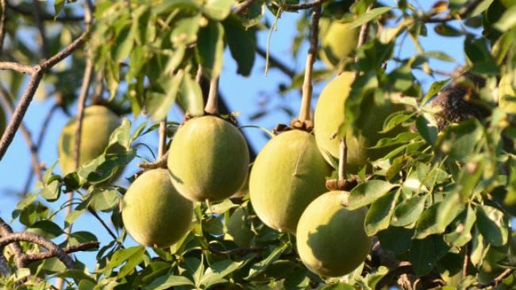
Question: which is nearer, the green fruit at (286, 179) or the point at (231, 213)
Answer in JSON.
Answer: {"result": "green fruit at (286, 179)"}

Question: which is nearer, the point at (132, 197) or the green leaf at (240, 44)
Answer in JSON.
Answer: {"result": "green leaf at (240, 44)"}

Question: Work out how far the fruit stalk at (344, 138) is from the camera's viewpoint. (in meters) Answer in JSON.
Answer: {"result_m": 2.37}

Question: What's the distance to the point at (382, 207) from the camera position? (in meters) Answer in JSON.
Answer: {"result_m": 2.38}

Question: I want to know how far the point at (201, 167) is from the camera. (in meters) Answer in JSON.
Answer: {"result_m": 2.43}

